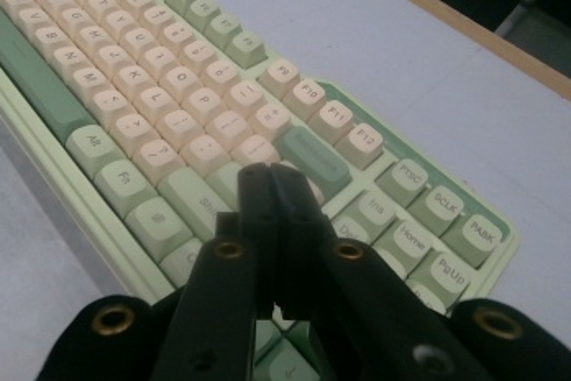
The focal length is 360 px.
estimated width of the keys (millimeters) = 16
